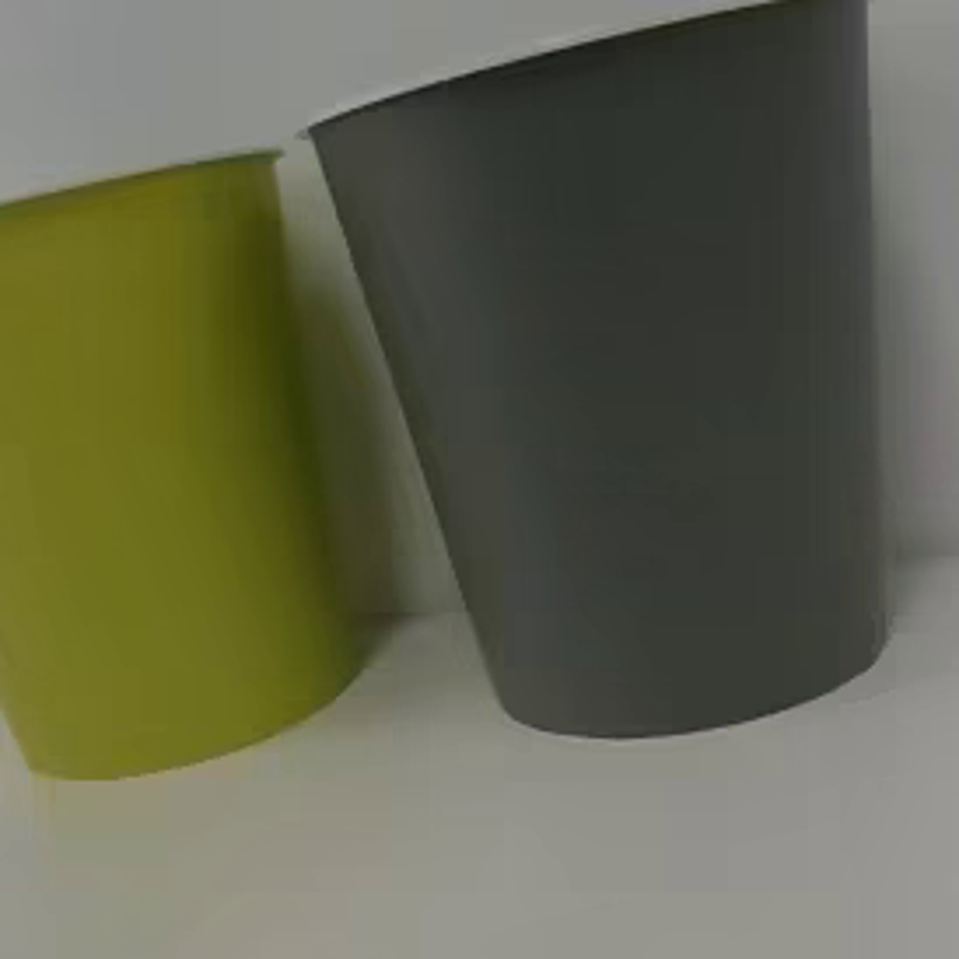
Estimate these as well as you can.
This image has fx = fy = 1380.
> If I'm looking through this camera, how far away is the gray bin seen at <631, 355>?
about 43.5 cm
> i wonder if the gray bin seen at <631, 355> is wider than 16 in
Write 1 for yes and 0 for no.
0
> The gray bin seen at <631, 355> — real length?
about 22.8 cm
